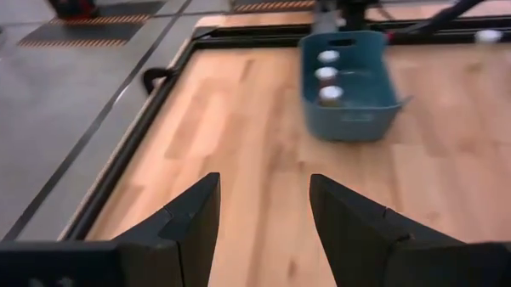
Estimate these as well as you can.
[request] Please report the left/right offset of the bottle at (330, 94) from the gripper. (Unit: mm)
[reply] Right: 122 mm.
[request] right of the claw: the cap at (325, 73)?
[reply] Yes.
[request] How far forward of the tool tip is the bottle at (330, 94), along the tool axis? (Unit: mm)
[reply] ~315 mm.
[request] How far past the fingertips, in the pointing direction, is the cap at (325, 73)? (Unit: mm)
[reply] ~365 mm.
